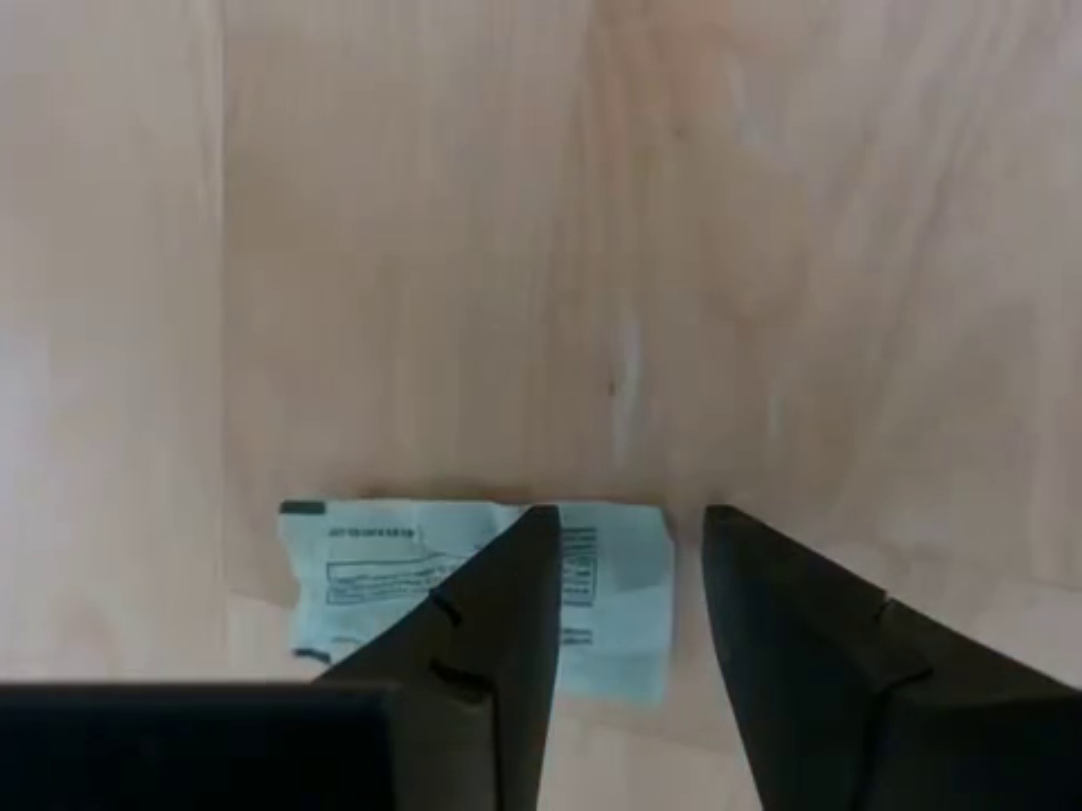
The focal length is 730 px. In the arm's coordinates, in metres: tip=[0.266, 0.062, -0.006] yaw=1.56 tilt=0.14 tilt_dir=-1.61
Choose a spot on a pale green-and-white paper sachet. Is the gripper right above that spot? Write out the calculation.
Pale green-and-white paper sachet: pixel (388, 568)
Spot straight below the gripper: (628, 517)
Gap right in the picture ≈ -0.039 m
Gap up in the picture ≈ -0.012 m
Picture right, in the arm's axes = (cos(yaw), sin(yaw)) = (cos(1.56), sin(1.56)) = (0.011, 1.000)
Picture up, in the arm's axes = (-sin(yaw), cos(yaw)) = (-1.000, 0.011)
Move = gap right × picture right + gap up × picture up = -0.039 × (0.011, 1.000) + (-0.012) × (-1.000, 0.011) = (0.012, -0.039) m
Target = tip + move = (0.266, 0.062) + (0.012, -0.039) = (0.278, 0.023) m
Distance to move = √(0.012² + (-0.039)²) = 0.041 m
Lined up (within 0.02 m)? 0.041 ≥ 0.02, so no
